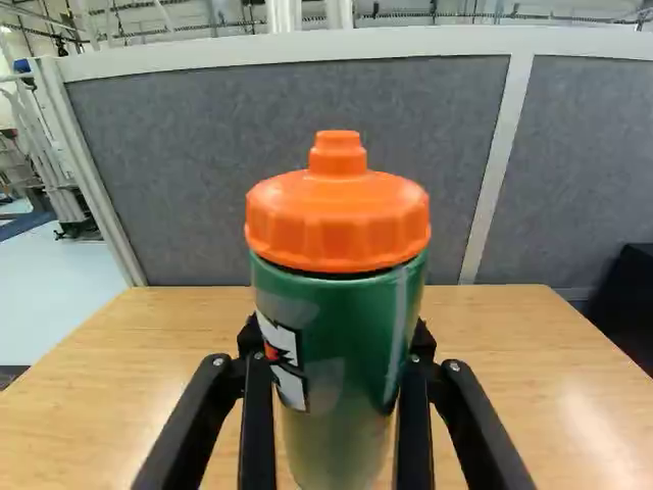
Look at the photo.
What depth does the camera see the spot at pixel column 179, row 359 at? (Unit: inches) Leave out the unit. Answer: 16.6
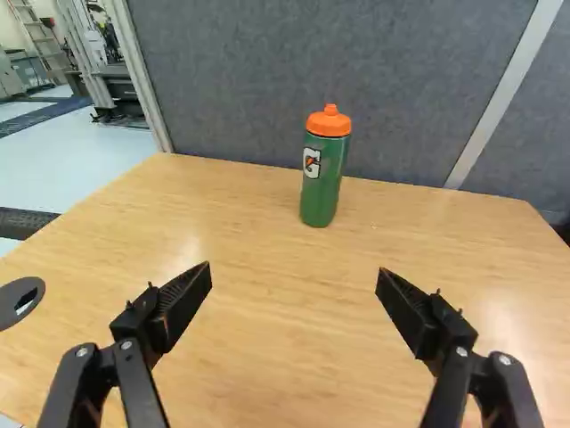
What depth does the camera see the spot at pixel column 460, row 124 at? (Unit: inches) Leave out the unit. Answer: 19.1
